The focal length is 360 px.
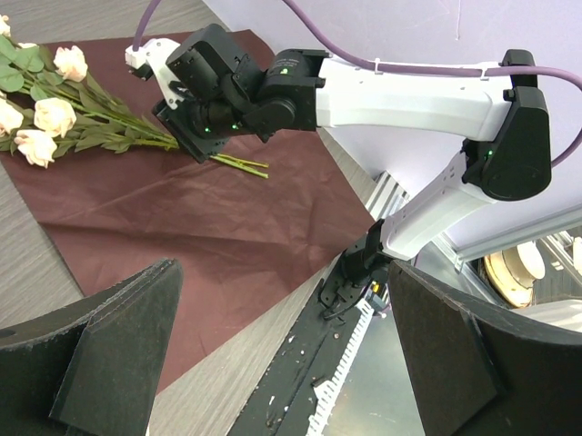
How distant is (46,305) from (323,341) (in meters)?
0.403

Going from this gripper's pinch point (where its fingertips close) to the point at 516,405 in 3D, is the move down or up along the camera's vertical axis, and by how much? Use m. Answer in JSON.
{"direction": "down", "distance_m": 0.017}

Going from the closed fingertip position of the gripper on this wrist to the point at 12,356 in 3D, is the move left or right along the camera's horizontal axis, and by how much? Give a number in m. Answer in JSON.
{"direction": "left", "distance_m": 0.042}

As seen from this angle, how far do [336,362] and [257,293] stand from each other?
0.597ft

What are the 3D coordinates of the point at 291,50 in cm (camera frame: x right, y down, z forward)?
(-0.1, -18.3, 38.2)

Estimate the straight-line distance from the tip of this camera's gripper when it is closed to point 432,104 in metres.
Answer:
0.264

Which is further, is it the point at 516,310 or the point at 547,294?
the point at 547,294

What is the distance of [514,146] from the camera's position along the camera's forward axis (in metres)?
0.335

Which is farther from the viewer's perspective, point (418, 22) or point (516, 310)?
point (516, 310)

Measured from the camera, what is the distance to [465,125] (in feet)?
1.123

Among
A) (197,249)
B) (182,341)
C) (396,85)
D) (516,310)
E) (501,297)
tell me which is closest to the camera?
(396,85)

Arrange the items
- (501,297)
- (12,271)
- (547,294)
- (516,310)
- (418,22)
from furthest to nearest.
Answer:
1. (547,294)
2. (501,297)
3. (516,310)
4. (418,22)
5. (12,271)

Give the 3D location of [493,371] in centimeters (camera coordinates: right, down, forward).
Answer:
(4.2, 3.1, 7.3)

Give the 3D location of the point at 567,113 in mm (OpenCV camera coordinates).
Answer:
(480, -186, 614)

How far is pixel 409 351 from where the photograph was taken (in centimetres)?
12.2

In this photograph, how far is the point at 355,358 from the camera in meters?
0.626

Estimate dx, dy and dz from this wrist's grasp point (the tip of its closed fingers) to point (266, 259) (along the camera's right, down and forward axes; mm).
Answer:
(-39, 48, 456)

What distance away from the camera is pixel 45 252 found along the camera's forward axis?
437mm

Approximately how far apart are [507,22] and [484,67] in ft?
1.166

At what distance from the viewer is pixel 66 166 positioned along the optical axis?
48.8 centimetres

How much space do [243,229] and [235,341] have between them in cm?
18.2

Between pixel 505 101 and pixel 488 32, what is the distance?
1.254ft

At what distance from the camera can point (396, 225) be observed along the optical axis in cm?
52.9

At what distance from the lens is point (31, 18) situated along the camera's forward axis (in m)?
0.545

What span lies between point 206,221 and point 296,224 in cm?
17.3

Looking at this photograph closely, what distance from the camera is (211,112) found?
0.409 m

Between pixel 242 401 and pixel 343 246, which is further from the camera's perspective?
pixel 343 246
